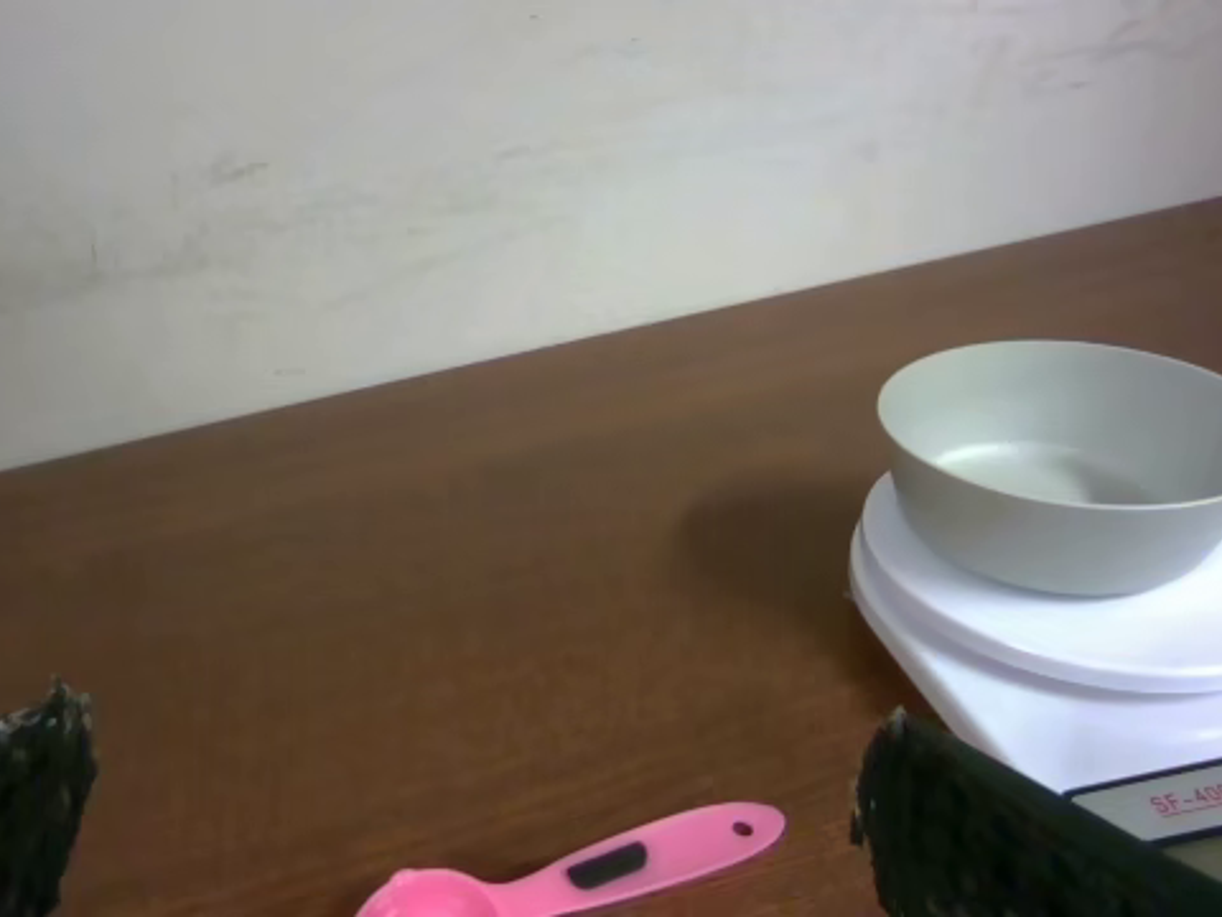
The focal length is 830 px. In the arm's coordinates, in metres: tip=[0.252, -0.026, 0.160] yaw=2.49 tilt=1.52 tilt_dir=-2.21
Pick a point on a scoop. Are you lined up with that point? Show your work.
Scoop: pixel (591, 869)
Spot straight below the gripper: below the image
Gap right in the image ≈ 0.003 m
Gap up in the image ≈ 0.098 m
Image right, in the arm's axes = (cos(yaw), sin(yaw)) = (cos(2.49), sin(2.49)) = (-0.795, 0.606)
Image up, in the arm's axes = (-sin(yaw), cos(yaw)) = (-0.606, -0.795)
Move = gap right × image right + gap up × image up = 0.003 × (-0.795, 0.606) + 0.098 × (-0.606, -0.795) = (-0.062, -0.076) m
New position = tip + move = (0.252, -0.026) + (-0.062, -0.076) = (0.190, -0.102) m
Distance to move = √((-0.062)² + (-0.076)²) = 0.098 m
Lined up (within 0.02 m)? 0.098 ≥ 0.02, so no
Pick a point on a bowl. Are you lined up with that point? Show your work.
Bowl: pixel (1080, 464)
Spot straight below the gripper: below the image
Gap right in the image ≈ 0.219 m
Gap up in the image ≈ 0.220 m
Image right, in the arm's axes = (cos(yaw), sin(yaw)) = (cos(2.49), sin(2.49)) = (-0.795, 0.606)
Image up, in the arm's axes = (-sin(yaw), cos(yaw)) = (-0.606, -0.795)
Move = gap right × image right + gap up × image up = 0.219 × (-0.795, 0.606) + 0.220 × (-0.606, -0.795) = (-0.307, -0.042) m
New position = tip + move = (0.252, -0.026) + (-0.307, -0.042) = (-0.055, -0.068) m
Distance to move = √((-0.307)² + (-0.042)²) = 0.310 m
Lined up (within 0.02 m)? 0.310 ≥ 0.02, so no
